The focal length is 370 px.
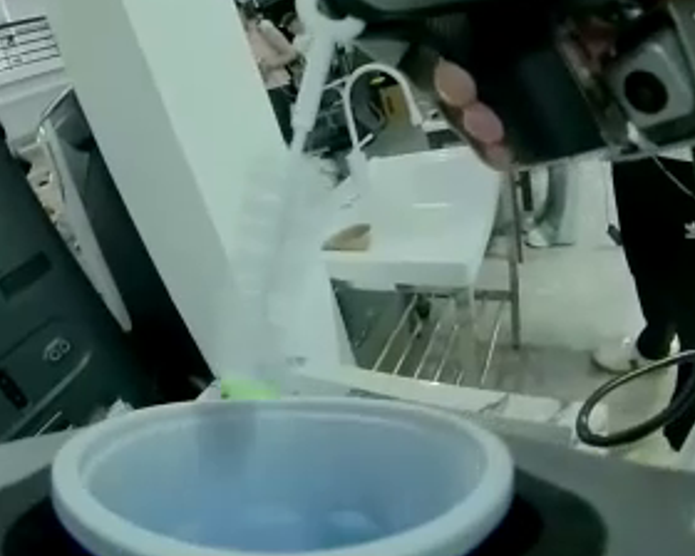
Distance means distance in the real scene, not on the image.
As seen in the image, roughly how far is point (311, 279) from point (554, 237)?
5.837 ft

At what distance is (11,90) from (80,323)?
5.225 m

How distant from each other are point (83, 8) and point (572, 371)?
1690mm

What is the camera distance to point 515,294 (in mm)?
1354

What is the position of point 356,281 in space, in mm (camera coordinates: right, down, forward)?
(18, 8, 754)

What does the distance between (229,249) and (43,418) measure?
50.4cm

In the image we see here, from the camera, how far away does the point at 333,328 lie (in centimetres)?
77.3

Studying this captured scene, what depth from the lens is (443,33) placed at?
11.5cm

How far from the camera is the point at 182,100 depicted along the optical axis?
1.409ft

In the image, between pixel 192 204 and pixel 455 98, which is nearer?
pixel 455 98

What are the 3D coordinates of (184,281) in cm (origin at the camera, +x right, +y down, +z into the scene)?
(-29.2, 1.0, 63.4)

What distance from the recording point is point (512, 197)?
3.943 feet

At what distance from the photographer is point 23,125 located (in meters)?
3.515

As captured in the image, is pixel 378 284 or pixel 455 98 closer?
pixel 455 98

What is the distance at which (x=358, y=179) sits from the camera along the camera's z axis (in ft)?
3.550

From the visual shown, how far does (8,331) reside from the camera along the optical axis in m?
0.499

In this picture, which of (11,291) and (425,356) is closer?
(11,291)
